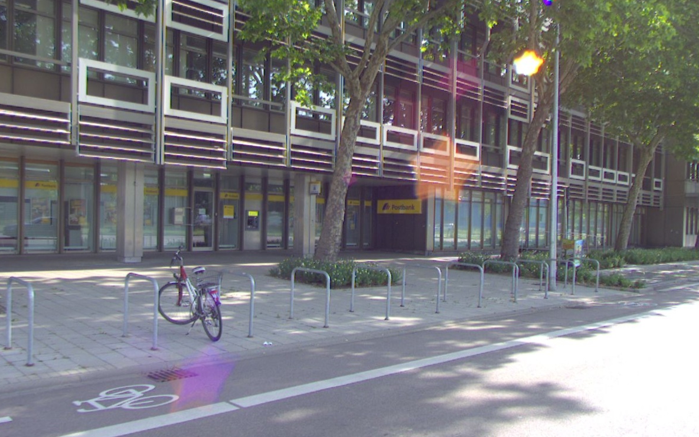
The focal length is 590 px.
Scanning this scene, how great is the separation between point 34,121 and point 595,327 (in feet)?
45.6

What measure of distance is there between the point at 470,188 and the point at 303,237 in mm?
12168

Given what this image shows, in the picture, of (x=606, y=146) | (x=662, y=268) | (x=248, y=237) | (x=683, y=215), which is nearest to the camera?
(x=248, y=237)

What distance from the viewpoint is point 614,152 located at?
1768 inches

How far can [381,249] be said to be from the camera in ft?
97.1

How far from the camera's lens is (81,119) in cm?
1485

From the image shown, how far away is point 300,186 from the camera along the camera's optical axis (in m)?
22.9

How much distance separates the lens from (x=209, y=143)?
18.9 metres

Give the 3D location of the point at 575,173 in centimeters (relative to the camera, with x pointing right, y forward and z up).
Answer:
(1336, 3708, 255)

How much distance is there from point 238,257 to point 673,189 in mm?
40873

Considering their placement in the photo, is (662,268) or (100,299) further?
(662,268)

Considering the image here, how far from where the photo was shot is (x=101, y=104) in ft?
53.0

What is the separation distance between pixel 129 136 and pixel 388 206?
1574cm

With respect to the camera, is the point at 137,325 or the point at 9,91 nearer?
the point at 137,325

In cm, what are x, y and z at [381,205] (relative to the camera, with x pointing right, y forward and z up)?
(150, 2959, 64)

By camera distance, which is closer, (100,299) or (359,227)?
(100,299)

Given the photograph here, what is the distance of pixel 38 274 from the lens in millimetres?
13158

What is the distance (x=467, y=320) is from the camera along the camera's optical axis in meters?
10.6

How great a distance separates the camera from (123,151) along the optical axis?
658 inches

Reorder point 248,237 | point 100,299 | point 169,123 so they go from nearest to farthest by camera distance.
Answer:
point 100,299
point 169,123
point 248,237

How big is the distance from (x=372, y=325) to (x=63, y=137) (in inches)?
414

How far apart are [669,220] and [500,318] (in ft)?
145

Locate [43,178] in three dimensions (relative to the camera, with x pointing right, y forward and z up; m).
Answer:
(-9.88, 17.95, 1.28)
